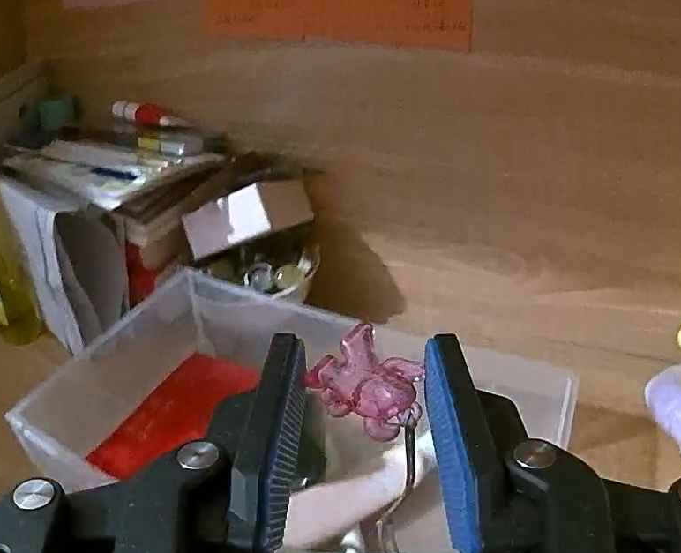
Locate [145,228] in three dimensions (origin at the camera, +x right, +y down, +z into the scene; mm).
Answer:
(-140, -32, 374)

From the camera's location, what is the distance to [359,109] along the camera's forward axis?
37.5 cm

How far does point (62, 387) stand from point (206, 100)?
0.859 ft

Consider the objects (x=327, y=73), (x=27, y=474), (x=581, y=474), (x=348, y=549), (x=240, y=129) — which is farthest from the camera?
(x=240, y=129)

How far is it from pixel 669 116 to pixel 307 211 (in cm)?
27.4

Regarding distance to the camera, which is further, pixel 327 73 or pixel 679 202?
pixel 327 73

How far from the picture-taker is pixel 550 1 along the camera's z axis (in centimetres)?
28.1

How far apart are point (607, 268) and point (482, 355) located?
137 mm

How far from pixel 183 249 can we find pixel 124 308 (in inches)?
2.64

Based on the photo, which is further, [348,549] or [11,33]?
[11,33]

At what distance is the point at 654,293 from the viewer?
34.7cm

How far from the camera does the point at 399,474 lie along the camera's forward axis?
11.29 inches

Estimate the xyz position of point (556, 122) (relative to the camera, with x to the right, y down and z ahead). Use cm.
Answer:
(13.9, -9.7, 32.0)

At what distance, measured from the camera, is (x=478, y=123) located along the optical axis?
13.50 inches

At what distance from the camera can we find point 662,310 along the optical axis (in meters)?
0.350

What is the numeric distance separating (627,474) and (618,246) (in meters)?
0.156

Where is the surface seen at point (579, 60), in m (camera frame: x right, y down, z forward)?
(0.147, -0.130, 0.293)

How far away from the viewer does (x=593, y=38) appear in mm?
282

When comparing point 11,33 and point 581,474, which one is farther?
point 11,33

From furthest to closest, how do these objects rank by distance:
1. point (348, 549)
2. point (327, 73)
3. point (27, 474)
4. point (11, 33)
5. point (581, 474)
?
point (11, 33) > point (327, 73) > point (27, 474) > point (348, 549) > point (581, 474)

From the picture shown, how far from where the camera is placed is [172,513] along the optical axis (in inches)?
2.62

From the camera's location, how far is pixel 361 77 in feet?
1.184

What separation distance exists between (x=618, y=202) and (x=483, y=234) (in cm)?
10.1
